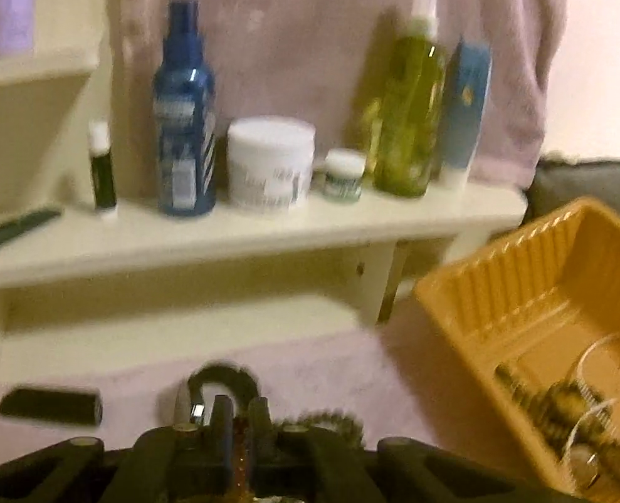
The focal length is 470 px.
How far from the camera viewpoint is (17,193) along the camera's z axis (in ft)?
1.018

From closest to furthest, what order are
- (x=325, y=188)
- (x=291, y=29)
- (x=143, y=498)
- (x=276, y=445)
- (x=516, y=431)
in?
1. (x=143, y=498)
2. (x=276, y=445)
3. (x=516, y=431)
4. (x=291, y=29)
5. (x=325, y=188)

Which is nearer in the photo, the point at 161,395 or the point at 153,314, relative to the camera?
the point at 161,395

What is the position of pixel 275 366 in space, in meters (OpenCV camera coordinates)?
(-0.024, 0.083, 0.332)

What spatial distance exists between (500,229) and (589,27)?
34.3 cm

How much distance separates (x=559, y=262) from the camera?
392 mm

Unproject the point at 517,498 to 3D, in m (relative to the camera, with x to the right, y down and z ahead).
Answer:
(0.037, 0.040, 0.066)

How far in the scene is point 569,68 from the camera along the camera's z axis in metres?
0.492

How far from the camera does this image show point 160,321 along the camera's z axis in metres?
0.373

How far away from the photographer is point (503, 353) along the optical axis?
1.183 feet

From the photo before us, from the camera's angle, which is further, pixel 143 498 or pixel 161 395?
pixel 161 395

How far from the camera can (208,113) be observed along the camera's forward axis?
0.289 metres

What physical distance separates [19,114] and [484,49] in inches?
14.66

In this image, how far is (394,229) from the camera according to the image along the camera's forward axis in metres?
0.348

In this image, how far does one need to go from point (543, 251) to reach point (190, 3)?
1.119ft

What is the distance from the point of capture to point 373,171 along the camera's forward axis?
1.290 feet

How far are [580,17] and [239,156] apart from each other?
48.0cm

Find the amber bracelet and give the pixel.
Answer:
[240,470]
